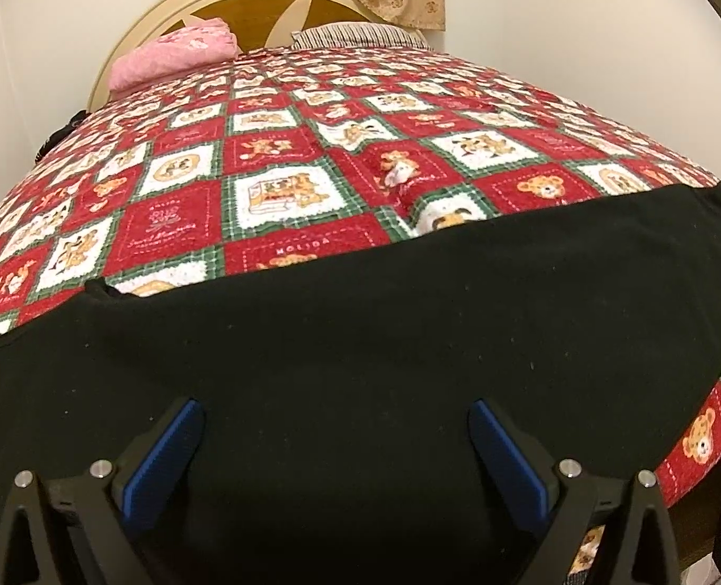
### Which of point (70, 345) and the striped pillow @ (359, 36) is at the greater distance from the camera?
The striped pillow @ (359, 36), it's more distant.

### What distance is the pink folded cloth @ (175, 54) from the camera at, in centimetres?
It's roughly 88.5 centimetres from the lens.

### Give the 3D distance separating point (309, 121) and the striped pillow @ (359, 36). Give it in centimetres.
Around 125.4 centimetres, point to point.

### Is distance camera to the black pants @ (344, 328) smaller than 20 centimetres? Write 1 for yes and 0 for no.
1

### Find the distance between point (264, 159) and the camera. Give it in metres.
Approximately 0.268 metres.

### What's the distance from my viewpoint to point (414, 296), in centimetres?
Looks like 12.8 centimetres.

